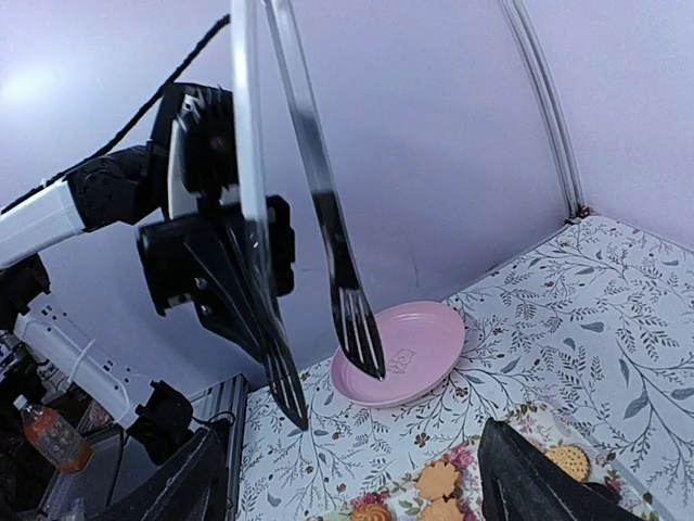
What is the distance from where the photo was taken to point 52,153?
468 millimetres

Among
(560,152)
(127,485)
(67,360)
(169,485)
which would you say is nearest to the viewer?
(169,485)

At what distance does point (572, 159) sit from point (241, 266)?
65.1 cm

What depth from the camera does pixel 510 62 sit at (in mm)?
539

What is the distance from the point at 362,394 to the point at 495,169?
16.99 inches

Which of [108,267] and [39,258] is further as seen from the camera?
[108,267]

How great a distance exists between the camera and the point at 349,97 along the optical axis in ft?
1.727

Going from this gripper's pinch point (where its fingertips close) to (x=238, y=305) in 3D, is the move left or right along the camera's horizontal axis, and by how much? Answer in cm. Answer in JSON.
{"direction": "left", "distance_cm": 5.6}

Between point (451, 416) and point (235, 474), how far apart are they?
30.0cm

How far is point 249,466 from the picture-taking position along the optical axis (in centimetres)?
43.8

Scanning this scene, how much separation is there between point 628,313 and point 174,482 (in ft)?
1.592

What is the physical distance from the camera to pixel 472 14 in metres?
0.502

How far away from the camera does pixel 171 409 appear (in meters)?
0.414

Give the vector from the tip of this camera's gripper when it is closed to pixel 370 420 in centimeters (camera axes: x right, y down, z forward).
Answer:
(2.6, 15.0, 33.7)

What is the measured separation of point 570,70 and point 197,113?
58.7cm

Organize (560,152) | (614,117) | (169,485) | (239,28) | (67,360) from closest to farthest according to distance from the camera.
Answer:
(169,485) < (239,28) < (67,360) < (614,117) < (560,152)

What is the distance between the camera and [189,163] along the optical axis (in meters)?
0.173

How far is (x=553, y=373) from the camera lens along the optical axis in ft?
1.171

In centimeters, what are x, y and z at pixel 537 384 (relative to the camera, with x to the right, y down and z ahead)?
(21.0, 14.0, 35.7)

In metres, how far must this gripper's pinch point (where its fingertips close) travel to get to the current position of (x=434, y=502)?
0.264

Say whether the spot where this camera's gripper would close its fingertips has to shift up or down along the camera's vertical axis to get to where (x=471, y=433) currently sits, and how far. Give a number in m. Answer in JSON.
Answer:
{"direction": "down", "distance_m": 0.133}

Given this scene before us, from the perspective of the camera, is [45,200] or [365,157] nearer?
[45,200]

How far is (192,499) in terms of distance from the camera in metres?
0.073

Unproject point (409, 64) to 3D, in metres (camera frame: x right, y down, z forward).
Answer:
(0.096, -0.303, 0.521)

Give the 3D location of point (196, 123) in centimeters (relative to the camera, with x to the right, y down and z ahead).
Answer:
(-7.2, -6.4, 15.8)

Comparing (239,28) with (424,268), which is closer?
(239,28)

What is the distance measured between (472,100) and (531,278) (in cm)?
30.4
